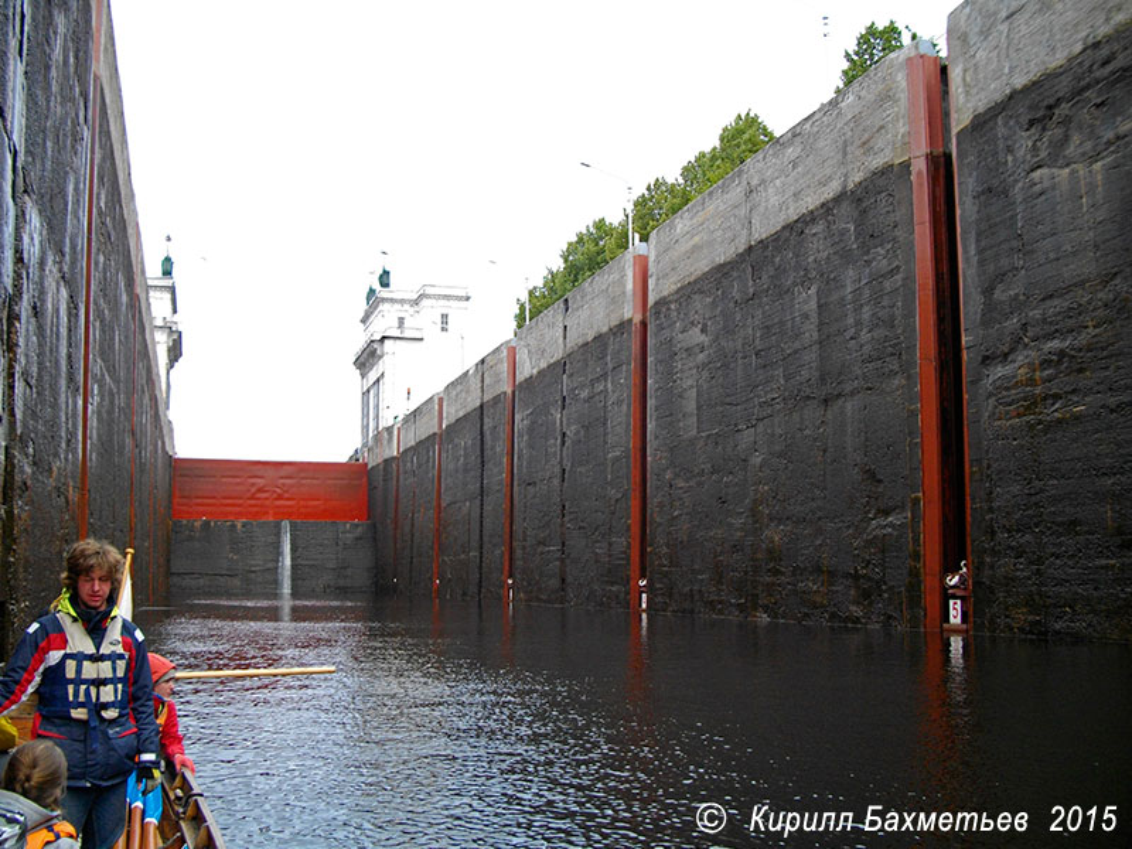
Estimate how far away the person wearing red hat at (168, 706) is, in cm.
337.3
